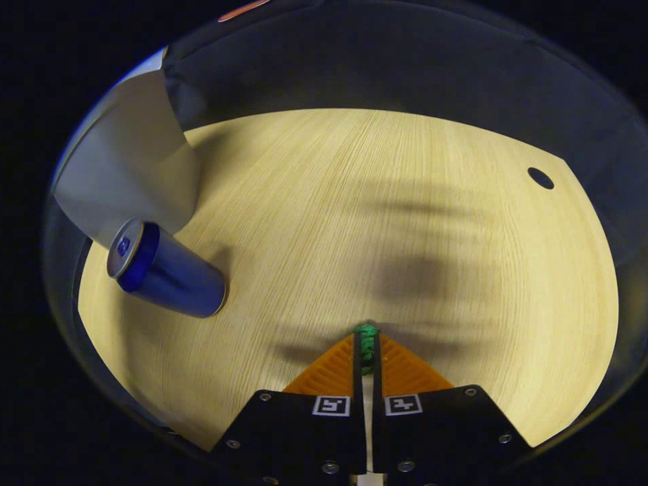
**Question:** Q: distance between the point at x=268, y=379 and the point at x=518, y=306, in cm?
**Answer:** ~21.8cm

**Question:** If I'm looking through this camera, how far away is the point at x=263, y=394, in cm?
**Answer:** ~6.6cm

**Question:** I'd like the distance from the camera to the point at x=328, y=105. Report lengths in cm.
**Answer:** ~32.4cm

